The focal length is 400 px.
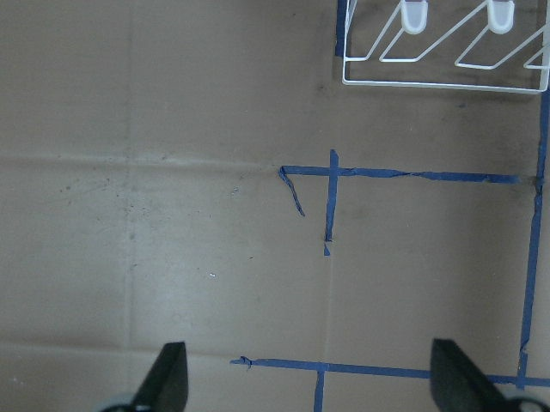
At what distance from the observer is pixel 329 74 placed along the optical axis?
0.47 meters

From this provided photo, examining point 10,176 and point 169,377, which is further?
point 10,176

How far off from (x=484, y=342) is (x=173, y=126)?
458 mm

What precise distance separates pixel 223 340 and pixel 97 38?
0.40 meters

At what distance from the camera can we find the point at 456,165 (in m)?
0.47

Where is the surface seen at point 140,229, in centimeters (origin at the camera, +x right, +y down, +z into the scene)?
(-17.0, 2.9, 49.9)

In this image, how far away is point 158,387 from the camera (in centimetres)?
11.4

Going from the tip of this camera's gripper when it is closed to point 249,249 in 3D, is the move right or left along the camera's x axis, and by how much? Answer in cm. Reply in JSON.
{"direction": "left", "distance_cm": 4.5}

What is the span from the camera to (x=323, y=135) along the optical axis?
18.76 inches

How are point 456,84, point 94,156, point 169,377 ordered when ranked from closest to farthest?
point 169,377
point 456,84
point 94,156

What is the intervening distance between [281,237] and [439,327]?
0.719ft

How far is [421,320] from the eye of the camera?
18.98 inches

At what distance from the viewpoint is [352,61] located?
468mm

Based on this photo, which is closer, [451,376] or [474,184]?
[451,376]

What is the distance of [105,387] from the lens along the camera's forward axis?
0.52 metres

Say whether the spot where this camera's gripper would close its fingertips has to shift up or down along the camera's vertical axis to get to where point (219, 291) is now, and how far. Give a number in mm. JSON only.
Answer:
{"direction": "down", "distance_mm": 49}

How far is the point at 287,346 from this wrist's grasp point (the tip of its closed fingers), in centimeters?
35.5

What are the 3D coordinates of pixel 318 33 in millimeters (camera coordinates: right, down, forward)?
(49, -204, 470)

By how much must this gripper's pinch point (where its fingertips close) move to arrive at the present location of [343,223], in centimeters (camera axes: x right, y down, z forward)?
(6.8, -3.6, 32.1)

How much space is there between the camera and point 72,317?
1.681 feet

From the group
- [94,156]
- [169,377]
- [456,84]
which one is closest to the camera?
[169,377]

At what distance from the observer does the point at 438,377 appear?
13.8 centimetres

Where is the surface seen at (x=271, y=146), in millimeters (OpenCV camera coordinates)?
(-7, -72, 481)

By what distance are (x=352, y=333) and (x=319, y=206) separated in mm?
161

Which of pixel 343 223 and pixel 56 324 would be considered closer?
pixel 343 223

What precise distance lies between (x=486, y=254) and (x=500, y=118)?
15.9cm

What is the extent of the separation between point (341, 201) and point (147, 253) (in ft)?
0.82
